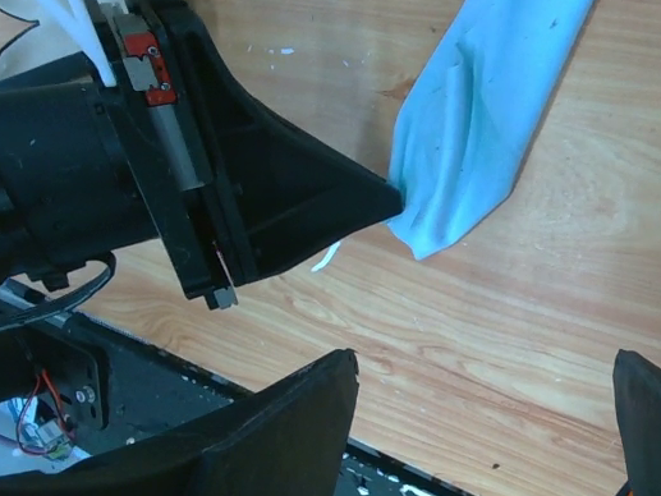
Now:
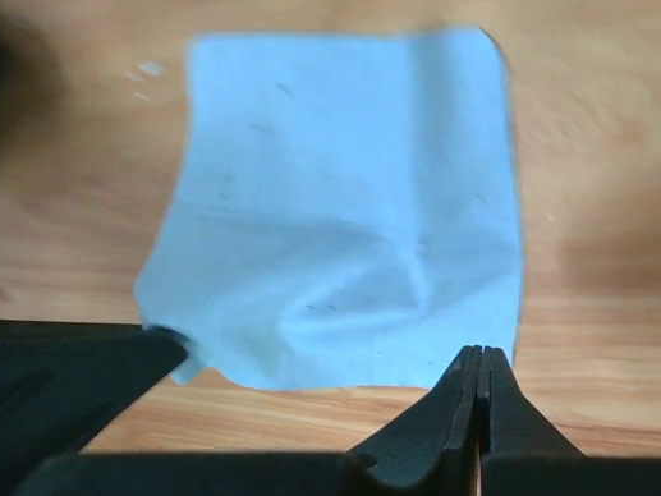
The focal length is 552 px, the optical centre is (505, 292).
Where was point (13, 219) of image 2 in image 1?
hidden
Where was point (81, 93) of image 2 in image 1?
[222, 46]
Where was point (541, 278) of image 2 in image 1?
[518, 284]
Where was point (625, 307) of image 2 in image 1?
[569, 322]
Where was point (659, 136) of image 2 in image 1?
[622, 216]
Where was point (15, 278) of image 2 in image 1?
hidden
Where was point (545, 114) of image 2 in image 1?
[554, 177]
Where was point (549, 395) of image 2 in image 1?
[499, 369]
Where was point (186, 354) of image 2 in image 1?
moved
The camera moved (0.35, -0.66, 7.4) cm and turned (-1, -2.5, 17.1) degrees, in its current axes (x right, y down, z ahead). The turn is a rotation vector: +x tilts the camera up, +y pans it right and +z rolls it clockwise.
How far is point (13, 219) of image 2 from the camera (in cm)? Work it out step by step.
Match in image 1: hidden, so can't triangulate
Depth: about 27.8 cm
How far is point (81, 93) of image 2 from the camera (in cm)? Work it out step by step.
Match in image 1: (222, 46)
Lens distortion: small
Without the rotation = (222, 46) rotated by (1, 2.5, -17.1) degrees = (190, 130)
Parallax in x = 190 - 81 = 109 px
Pixels from centre = 190 - 505 = -315 px
Depth = (focal length * move right - pixels from centre * move ahead) / parallax = (552 * 0.35 - (-315) * 7.4) / 109 = (193.2 - (-2331)) / 109 = 2524.2 / 109 = 23.2 cm
